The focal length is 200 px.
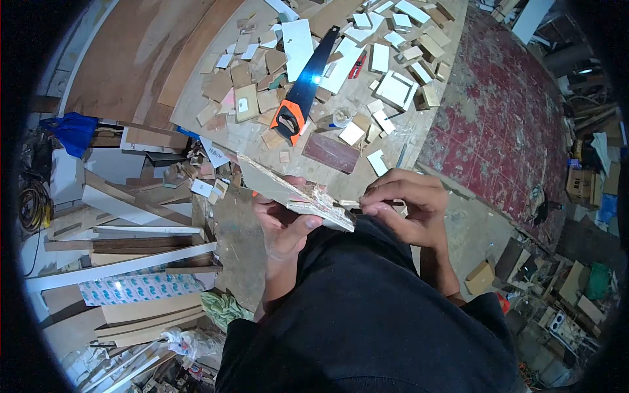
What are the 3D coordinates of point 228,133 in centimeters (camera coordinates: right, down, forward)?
(-40.9, -29.4, 74.3)

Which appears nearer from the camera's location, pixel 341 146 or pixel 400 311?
pixel 400 311

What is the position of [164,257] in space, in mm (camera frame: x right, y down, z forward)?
(-1234, 413, 1133)

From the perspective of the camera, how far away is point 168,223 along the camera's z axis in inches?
50.06

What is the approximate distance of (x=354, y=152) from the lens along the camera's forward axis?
2.396 feet

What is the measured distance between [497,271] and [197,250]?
3017 millimetres

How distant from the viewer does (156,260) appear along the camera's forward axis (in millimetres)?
1067

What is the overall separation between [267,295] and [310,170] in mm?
524

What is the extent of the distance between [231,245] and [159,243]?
66.1cm

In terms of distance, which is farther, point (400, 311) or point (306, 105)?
point (306, 105)

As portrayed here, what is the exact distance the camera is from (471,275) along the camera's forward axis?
1564 millimetres

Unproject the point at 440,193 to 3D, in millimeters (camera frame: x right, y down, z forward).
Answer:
(123, -11, 190)

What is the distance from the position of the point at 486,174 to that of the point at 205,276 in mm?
2683

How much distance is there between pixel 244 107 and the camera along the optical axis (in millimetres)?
683

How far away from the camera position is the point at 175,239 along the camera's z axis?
133.7 cm

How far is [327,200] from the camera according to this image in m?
0.208

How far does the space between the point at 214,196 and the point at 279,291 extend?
58.60 inches

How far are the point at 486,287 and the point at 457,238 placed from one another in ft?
2.858

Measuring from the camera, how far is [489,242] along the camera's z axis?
4.980 feet

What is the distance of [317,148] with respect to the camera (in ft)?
2.384
